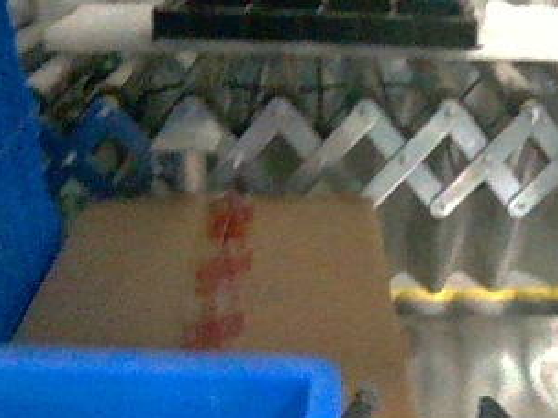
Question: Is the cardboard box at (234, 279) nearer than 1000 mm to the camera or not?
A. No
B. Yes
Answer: B

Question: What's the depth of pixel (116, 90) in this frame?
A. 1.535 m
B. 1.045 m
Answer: B

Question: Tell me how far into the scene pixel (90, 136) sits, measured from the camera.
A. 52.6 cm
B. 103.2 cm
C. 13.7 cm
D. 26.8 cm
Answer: B

